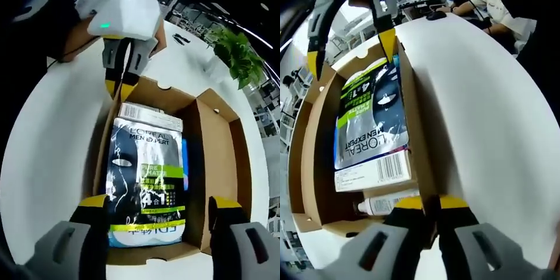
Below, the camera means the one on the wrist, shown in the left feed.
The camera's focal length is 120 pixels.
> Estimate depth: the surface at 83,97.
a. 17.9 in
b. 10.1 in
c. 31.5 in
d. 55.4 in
b
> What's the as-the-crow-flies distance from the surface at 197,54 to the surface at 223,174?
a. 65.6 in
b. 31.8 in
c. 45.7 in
b
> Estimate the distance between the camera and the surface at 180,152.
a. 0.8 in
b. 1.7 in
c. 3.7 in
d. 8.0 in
d
